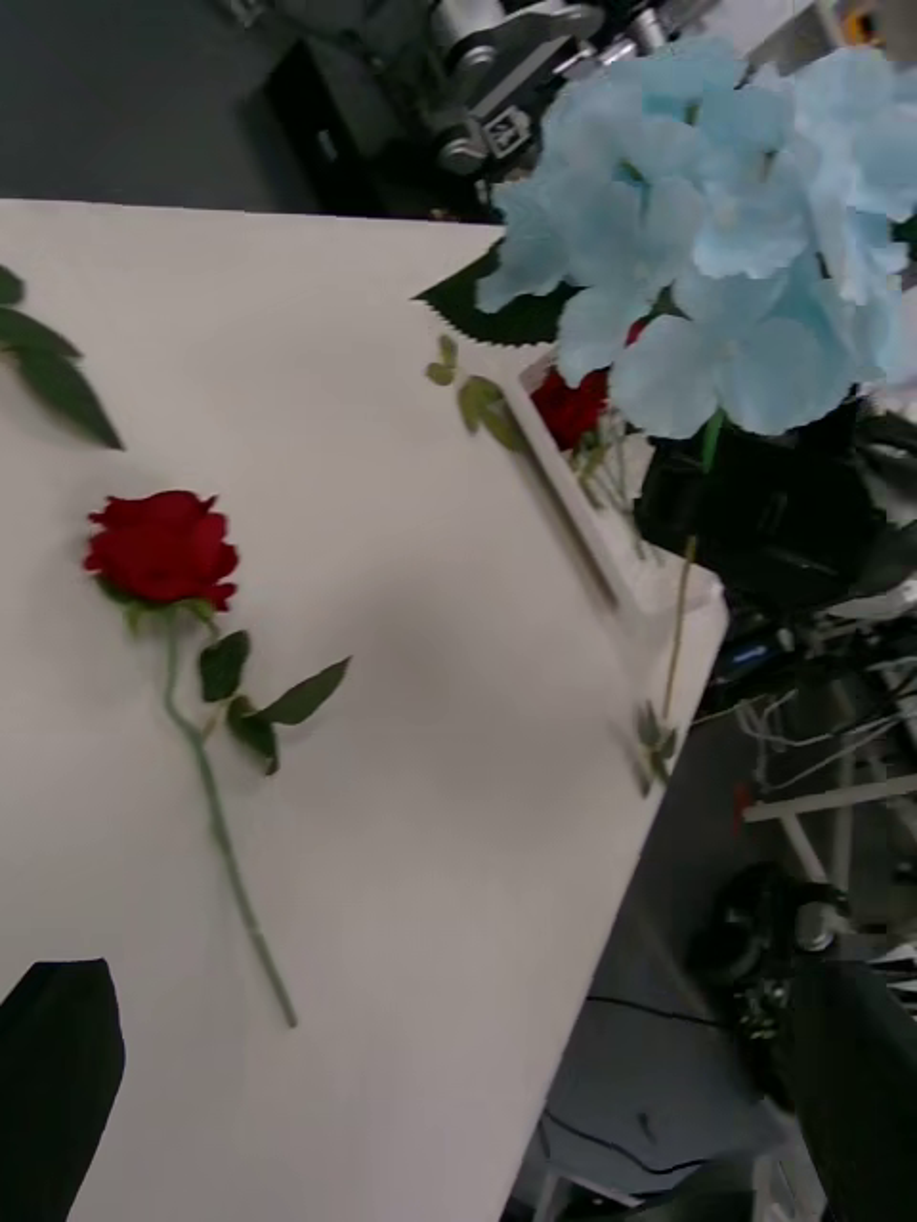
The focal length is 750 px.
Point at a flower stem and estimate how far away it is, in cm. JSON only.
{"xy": [190, 732], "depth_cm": 43.9}
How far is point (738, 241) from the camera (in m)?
0.211
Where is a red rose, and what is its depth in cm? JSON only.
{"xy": [163, 545], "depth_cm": 39.5}
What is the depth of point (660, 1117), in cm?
189.3
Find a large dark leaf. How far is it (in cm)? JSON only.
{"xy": [52, 379], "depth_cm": 43.5}
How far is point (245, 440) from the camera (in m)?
0.556
